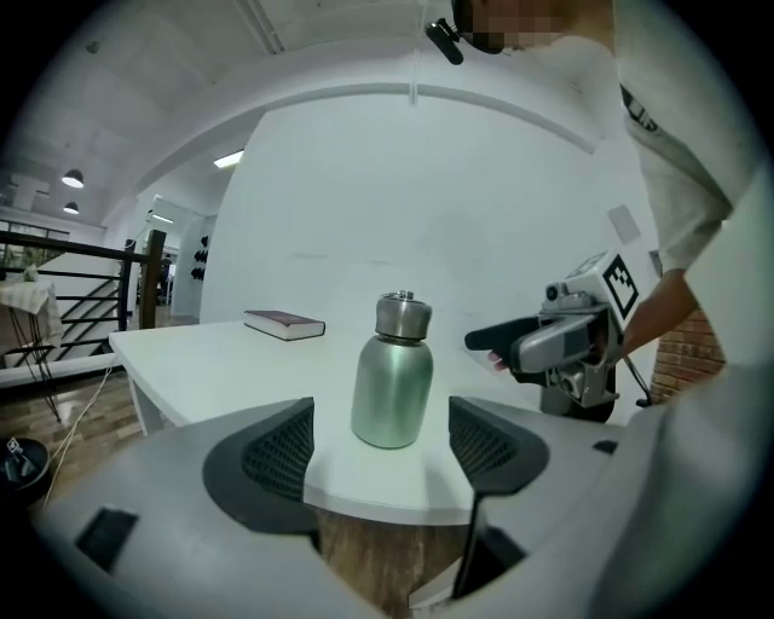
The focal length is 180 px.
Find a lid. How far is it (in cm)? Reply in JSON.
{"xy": [402, 317], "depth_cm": 15.4}
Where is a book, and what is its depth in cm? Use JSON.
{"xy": [283, 325], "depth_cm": 43.9}
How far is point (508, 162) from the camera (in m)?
0.651
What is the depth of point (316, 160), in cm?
73.0
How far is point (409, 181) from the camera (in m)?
0.693
